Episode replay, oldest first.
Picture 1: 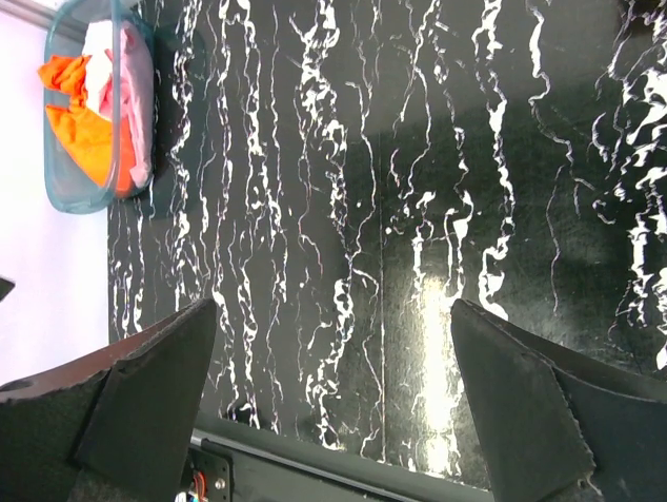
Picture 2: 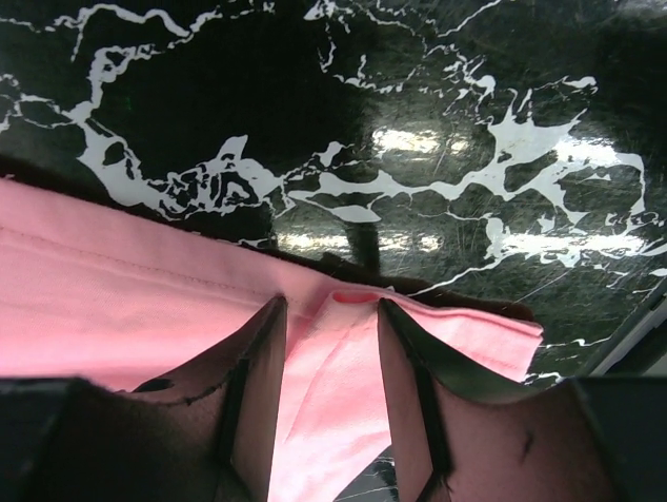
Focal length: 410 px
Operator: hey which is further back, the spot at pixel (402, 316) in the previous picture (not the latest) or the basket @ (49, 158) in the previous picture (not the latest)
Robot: basket @ (49, 158) in the previous picture (not the latest)
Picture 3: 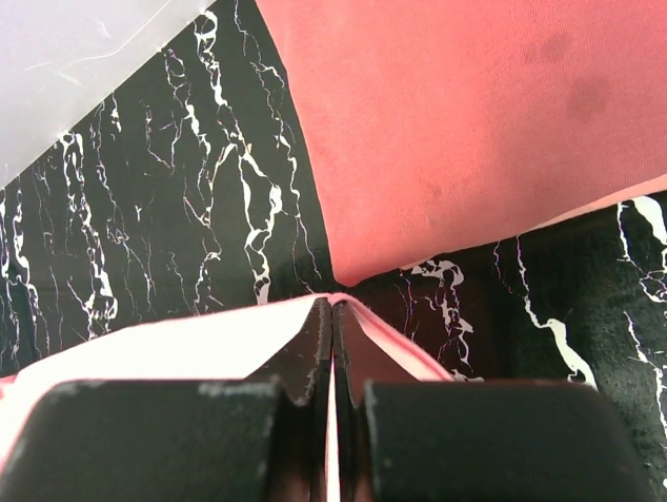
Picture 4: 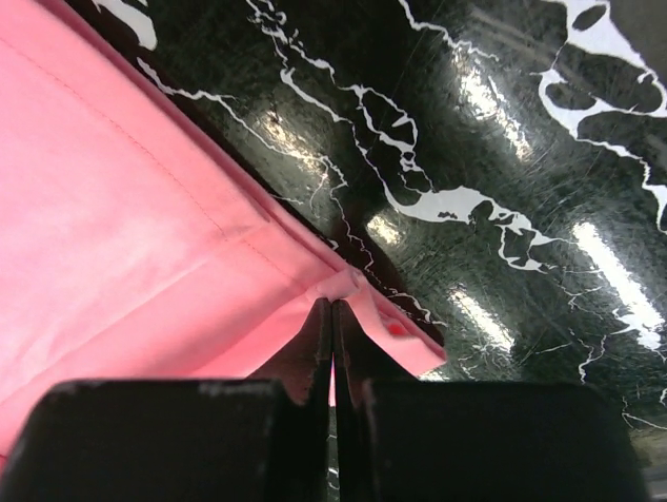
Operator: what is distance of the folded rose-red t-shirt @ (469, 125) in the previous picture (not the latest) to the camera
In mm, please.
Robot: 154
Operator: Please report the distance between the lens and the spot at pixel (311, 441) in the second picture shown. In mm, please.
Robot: 200
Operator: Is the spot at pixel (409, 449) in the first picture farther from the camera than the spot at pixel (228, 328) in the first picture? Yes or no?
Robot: no
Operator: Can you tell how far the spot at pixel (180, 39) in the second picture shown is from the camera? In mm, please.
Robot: 92
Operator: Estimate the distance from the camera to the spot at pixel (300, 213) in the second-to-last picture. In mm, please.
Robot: 295
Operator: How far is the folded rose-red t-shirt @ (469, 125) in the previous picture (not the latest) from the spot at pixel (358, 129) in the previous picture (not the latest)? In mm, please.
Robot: 51
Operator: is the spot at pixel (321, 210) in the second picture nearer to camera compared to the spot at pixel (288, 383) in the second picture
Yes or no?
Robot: yes
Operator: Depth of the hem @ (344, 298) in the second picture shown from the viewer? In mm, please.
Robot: 148
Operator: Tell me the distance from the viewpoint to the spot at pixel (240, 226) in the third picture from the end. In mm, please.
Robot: 128
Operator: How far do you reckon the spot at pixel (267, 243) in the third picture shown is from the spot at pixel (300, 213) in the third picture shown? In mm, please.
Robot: 36
